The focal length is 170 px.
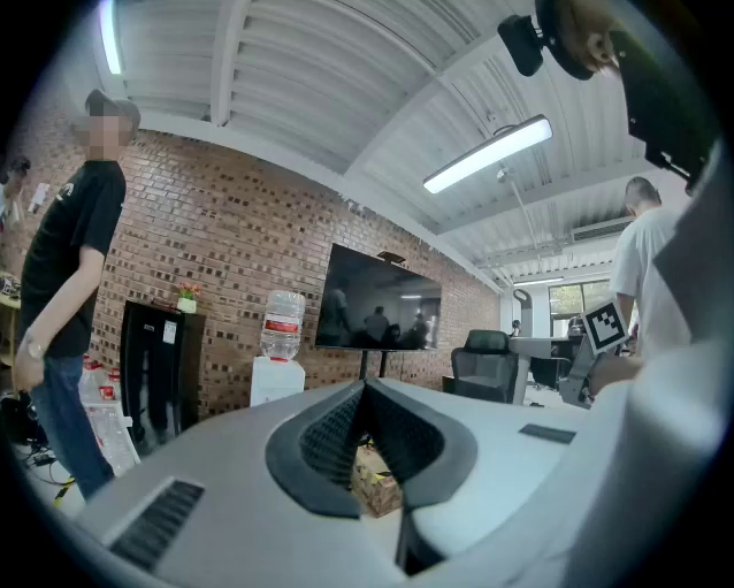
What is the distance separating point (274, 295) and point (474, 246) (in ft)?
12.593

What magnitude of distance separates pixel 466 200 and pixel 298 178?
2.248 m

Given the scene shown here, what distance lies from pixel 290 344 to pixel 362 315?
554 millimetres

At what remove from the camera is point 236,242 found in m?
1.166

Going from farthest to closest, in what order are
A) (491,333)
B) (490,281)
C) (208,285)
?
(490,281)
(491,333)
(208,285)

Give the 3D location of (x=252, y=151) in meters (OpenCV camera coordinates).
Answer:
(-1.109, -1.375, 1.211)

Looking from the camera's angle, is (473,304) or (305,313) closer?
(305,313)

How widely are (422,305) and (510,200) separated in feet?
6.626

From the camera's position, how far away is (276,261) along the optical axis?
1352mm

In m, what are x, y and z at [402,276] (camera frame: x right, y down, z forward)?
(0.320, -0.157, 1.566)

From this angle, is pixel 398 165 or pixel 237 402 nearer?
pixel 237 402

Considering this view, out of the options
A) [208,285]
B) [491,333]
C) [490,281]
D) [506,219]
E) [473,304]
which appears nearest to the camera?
[208,285]

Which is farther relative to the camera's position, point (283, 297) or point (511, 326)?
point (511, 326)

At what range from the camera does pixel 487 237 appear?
2.919 meters

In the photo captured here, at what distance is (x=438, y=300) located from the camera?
72.95 inches

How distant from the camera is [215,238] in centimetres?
107.2

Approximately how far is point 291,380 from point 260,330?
52.9 centimetres

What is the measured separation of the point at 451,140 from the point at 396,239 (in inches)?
51.69

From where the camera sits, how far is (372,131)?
138.3 cm

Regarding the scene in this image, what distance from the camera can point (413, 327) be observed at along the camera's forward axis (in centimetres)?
160.4

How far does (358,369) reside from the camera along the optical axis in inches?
67.53

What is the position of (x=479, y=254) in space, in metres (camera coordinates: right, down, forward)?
(2.641, -0.912, 3.646)

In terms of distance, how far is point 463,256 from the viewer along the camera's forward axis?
11.275 ft
